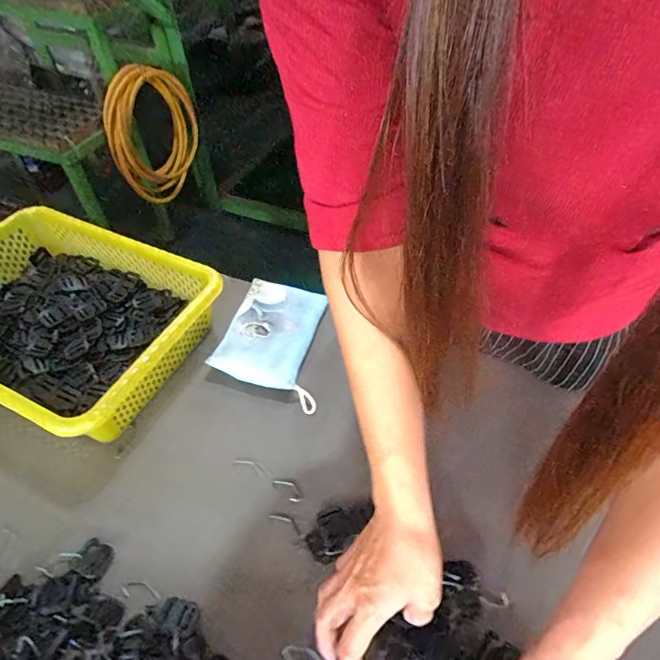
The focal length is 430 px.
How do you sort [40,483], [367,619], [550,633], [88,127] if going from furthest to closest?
[88,127], [40,483], [367,619], [550,633]

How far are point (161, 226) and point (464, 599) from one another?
1.591 meters

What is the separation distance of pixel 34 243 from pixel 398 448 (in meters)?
0.650

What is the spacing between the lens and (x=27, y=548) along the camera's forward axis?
0.428 metres

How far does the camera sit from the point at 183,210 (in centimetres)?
166.2

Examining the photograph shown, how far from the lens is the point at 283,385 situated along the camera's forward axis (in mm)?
530

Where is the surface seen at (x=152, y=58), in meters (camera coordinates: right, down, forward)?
(-0.558, -0.857, 1.346)

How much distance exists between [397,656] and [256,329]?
38.1cm

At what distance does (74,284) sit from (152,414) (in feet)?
0.778

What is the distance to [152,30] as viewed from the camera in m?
1.333

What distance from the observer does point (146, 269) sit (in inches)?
24.18

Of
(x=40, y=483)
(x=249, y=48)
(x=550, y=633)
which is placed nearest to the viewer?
(x=550, y=633)

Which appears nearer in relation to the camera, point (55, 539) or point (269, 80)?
point (55, 539)

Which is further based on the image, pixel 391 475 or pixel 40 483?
pixel 40 483

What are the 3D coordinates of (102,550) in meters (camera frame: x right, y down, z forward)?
(-0.227, 0.220, 0.426)

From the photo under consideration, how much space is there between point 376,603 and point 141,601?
9.05 inches

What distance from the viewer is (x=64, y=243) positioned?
0.665 metres

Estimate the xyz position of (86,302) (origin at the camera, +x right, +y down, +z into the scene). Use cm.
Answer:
(-33.7, -3.8, 59.2)

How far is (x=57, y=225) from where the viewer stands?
2.135 feet

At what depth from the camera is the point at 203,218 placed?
1.725 metres

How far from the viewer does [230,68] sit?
1620 mm

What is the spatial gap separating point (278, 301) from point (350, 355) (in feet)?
0.954
